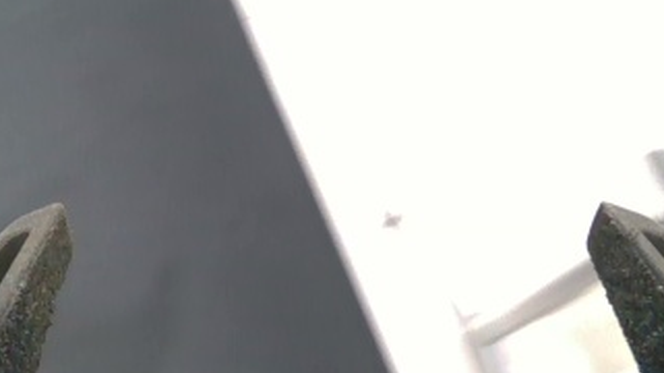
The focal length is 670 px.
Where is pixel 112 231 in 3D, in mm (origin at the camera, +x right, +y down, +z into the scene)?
(-148, 30, 438)

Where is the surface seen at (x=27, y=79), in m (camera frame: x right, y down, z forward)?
(-0.219, -0.077, 0.473)

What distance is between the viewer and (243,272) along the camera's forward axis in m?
0.457

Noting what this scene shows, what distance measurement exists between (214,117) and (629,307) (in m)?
0.428

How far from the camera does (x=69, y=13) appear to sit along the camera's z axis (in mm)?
515

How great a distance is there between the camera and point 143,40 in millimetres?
526

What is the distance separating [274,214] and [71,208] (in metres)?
0.142

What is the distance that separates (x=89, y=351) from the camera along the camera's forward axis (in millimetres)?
393

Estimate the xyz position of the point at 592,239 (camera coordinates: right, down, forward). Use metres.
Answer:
(0.048, 0.010, 0.130)

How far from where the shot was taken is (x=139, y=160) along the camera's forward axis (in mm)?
472

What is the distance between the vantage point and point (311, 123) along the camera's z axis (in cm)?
54.2

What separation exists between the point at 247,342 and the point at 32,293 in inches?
13.56

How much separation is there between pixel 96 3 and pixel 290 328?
0.298 metres

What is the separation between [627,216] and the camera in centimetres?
12.3

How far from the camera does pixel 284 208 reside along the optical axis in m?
0.494

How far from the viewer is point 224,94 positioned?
527mm

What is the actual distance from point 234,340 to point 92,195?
0.454 ft
